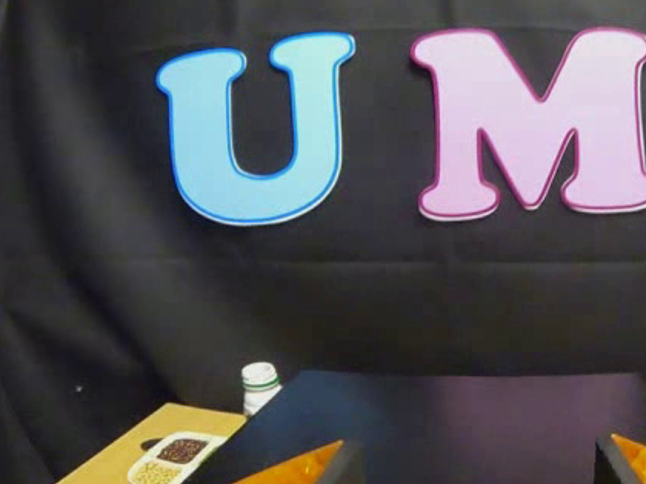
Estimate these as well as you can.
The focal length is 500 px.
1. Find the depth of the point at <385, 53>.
71.5 cm
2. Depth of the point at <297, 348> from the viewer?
82.0 cm
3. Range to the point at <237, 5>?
76.5 cm
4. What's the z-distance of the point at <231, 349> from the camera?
85.2 cm
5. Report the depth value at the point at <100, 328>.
90.7 cm
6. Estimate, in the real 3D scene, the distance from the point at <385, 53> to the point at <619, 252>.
50.6 cm
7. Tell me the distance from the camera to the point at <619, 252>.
66.5 cm
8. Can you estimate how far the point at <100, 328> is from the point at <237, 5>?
70.2 cm
